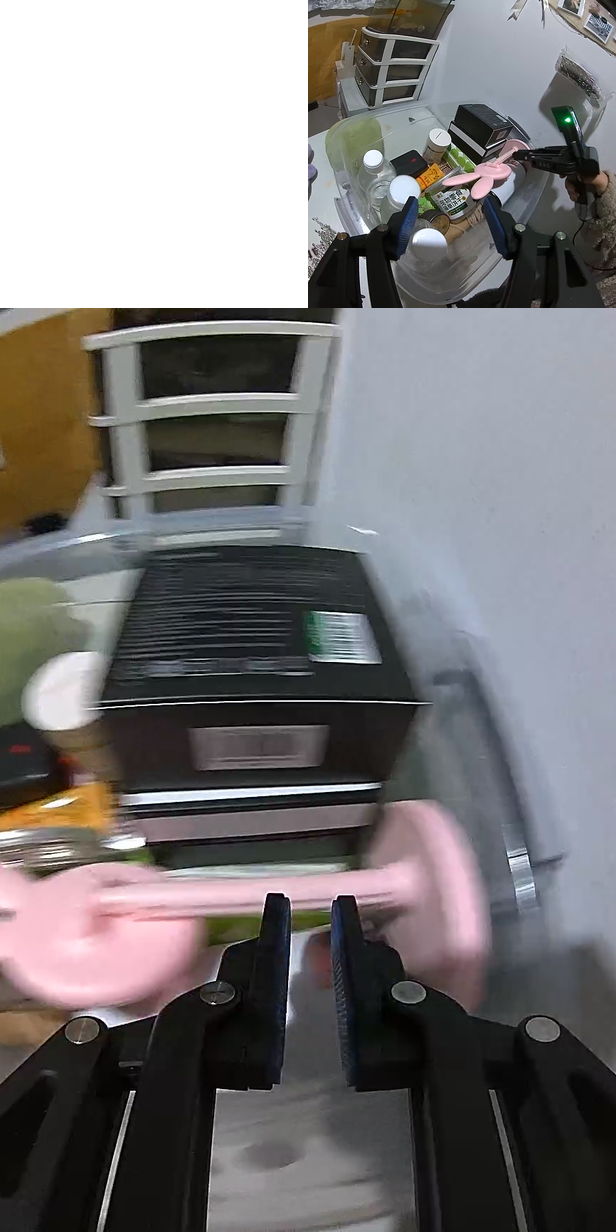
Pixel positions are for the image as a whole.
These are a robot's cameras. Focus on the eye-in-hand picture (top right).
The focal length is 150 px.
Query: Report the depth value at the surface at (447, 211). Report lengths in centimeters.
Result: 26.1
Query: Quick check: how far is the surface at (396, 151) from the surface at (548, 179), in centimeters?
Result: 43.3
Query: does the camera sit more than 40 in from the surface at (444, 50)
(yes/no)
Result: no
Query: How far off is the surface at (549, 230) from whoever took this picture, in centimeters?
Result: 36.1
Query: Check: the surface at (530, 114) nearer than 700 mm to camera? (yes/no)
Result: yes
